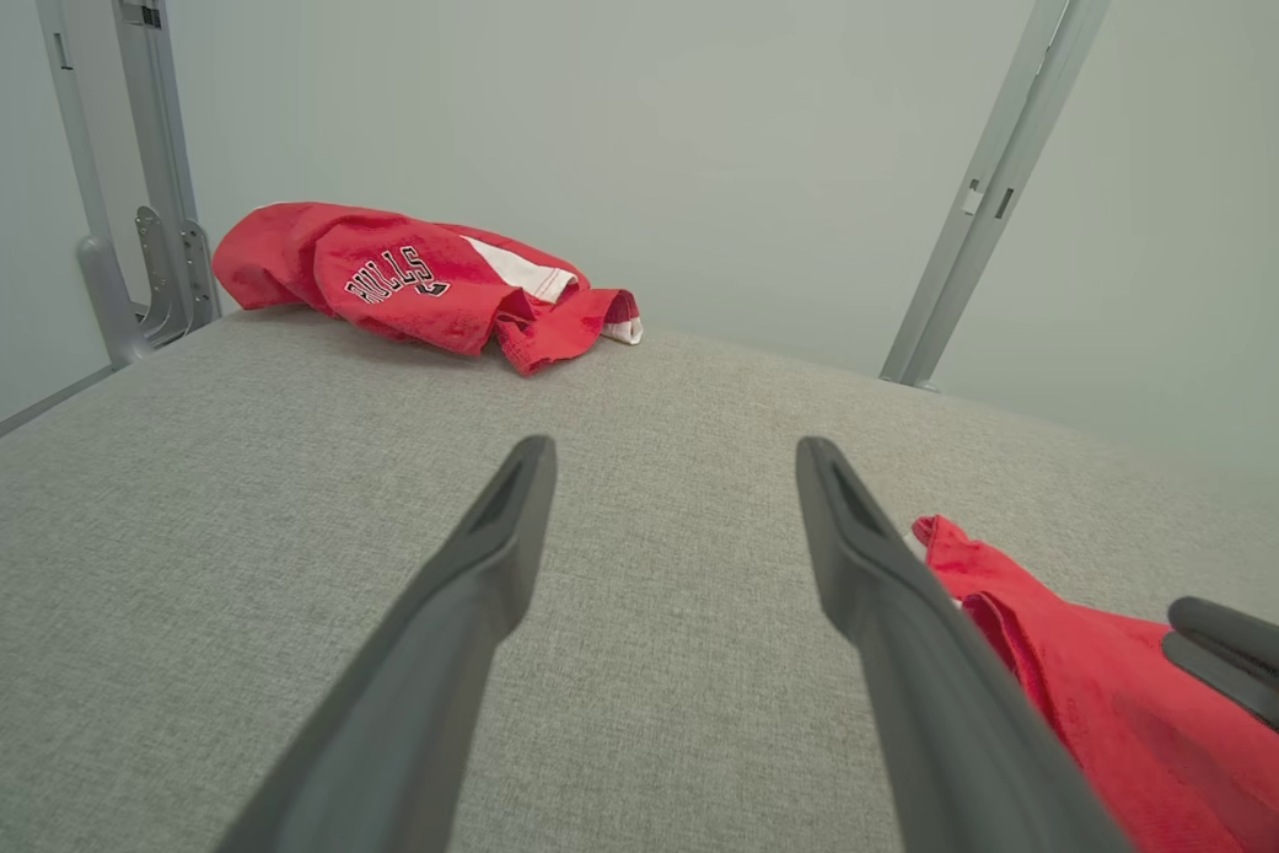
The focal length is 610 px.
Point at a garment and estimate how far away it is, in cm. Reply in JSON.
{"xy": [452, 286], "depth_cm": 36.5}
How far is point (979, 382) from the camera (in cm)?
73.0
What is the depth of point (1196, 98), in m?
0.553
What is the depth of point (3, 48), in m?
0.502
